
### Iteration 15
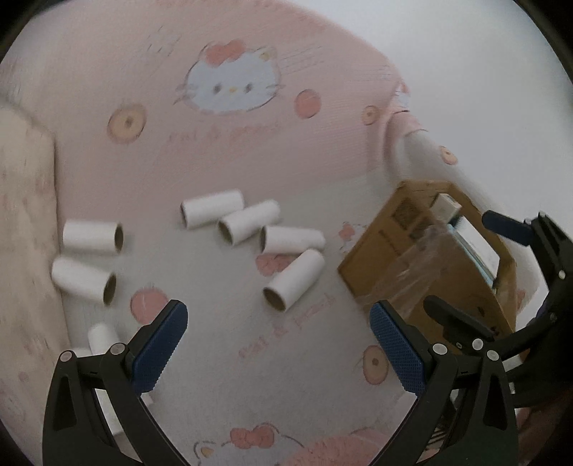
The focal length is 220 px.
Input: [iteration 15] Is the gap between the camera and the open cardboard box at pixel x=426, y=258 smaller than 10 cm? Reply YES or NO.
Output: NO

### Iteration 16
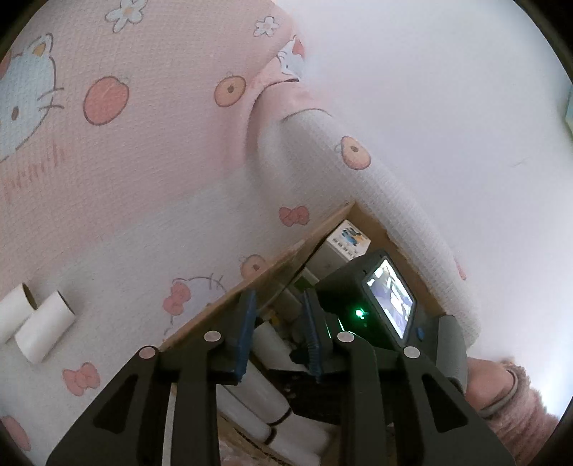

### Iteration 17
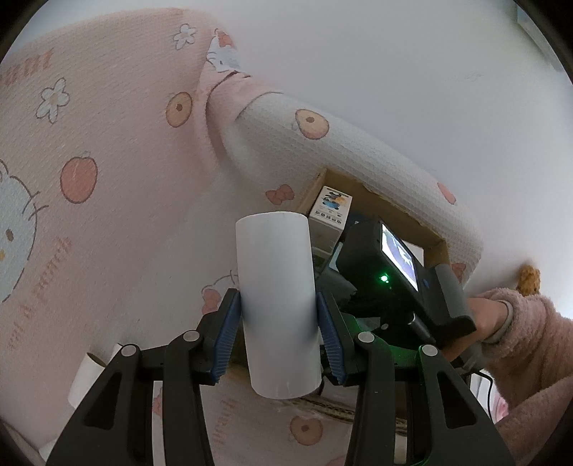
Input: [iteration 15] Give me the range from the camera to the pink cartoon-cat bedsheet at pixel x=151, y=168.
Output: The distance from the camera to the pink cartoon-cat bedsheet at pixel x=151, y=168 is 26.4 cm.
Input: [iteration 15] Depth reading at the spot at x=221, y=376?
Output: The z-distance from the camera to the spot at x=221, y=376 is 19.3 cm.
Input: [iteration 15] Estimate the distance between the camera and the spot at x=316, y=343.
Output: The z-distance from the camera to the spot at x=316, y=343 is 24.8 cm.
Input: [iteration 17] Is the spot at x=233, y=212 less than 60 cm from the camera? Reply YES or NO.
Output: YES
